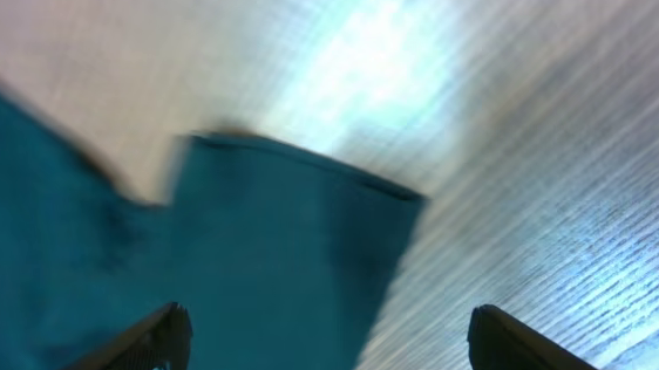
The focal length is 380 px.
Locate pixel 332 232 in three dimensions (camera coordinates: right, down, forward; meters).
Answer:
(0.001, 0.021, 0.166)

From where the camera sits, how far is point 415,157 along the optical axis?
149mm

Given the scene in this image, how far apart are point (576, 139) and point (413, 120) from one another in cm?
5.6

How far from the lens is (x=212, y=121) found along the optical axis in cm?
16.9

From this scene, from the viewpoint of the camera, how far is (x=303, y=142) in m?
0.160

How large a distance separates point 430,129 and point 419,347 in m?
0.097

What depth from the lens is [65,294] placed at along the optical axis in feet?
0.744

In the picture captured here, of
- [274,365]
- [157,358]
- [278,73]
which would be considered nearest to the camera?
[157,358]

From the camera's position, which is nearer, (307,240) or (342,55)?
(342,55)

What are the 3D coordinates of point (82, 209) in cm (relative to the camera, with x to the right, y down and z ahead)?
(-13.5, 1.3, 20.6)

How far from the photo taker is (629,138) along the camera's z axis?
127mm

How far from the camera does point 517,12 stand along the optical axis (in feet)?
0.416

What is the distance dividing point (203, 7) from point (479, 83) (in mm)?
114

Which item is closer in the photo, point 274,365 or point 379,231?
point 379,231

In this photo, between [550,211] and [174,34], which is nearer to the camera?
[550,211]

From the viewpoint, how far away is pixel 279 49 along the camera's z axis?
0.500 ft

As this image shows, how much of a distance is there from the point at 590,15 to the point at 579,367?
0.368 ft

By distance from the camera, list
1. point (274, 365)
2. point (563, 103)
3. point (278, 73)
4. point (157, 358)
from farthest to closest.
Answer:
point (274, 365) > point (278, 73) > point (563, 103) > point (157, 358)

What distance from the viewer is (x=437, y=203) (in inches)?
5.93

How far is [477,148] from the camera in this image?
0.141 meters

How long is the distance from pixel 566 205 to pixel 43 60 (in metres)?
0.244

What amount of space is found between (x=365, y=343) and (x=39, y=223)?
0.648 feet

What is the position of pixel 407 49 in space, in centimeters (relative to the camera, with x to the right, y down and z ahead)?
(2.9, -5.0, 13.9)
